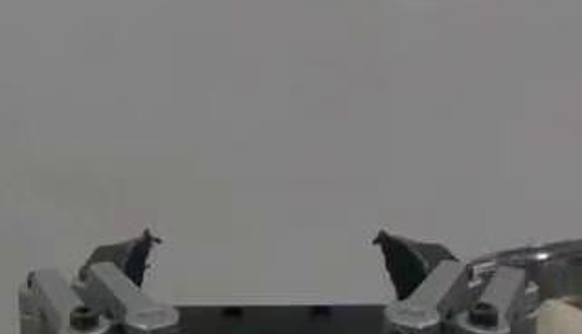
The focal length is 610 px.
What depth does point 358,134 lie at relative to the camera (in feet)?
2.093

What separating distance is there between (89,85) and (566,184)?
51.0 cm

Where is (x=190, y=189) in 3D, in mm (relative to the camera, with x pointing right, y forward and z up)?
(-107, 630, -23)

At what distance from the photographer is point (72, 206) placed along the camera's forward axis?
62.0cm

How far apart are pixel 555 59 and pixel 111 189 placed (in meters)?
0.480

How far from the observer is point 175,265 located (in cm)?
64.2

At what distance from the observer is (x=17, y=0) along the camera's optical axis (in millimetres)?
580

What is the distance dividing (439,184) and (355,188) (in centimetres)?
8.9

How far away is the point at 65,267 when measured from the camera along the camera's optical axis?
2.062 ft

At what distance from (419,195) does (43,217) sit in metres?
0.395

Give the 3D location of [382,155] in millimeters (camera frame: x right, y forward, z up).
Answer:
(93, 644, 14)

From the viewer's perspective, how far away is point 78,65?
59.7 cm

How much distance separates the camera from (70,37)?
1.942 ft

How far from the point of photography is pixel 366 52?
0.624 m

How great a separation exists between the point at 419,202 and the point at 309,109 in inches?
6.01

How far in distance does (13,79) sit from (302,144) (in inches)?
12.03

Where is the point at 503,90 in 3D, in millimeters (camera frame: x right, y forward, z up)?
(219, 644, 80)

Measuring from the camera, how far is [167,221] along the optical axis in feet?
2.077
